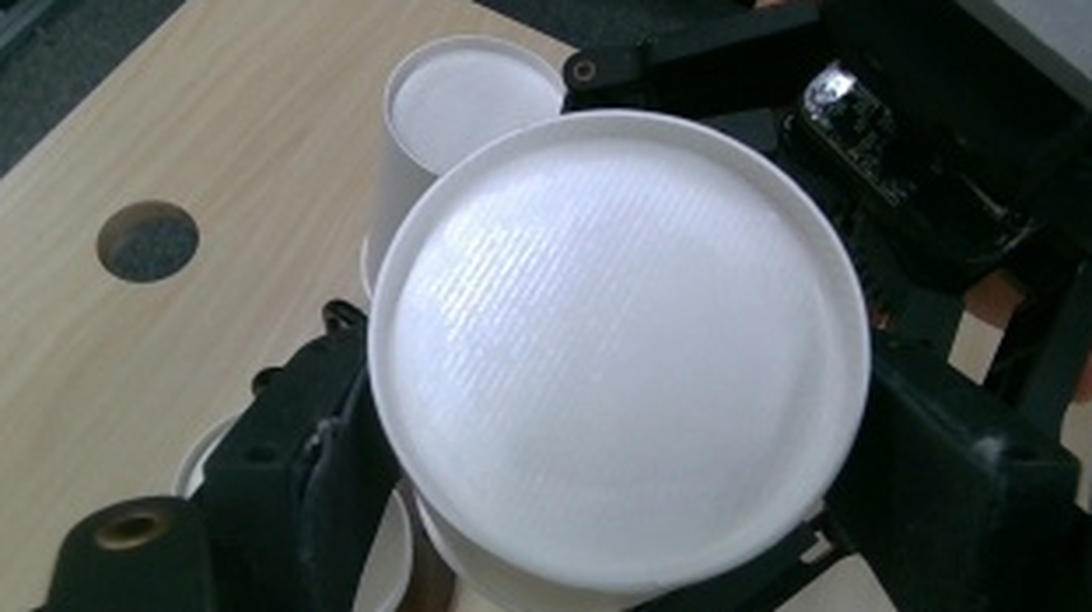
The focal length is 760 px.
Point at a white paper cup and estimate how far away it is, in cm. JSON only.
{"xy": [617, 333], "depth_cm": 7.9}
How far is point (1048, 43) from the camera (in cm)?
8.5
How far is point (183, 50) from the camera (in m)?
0.449
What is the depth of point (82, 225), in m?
0.395
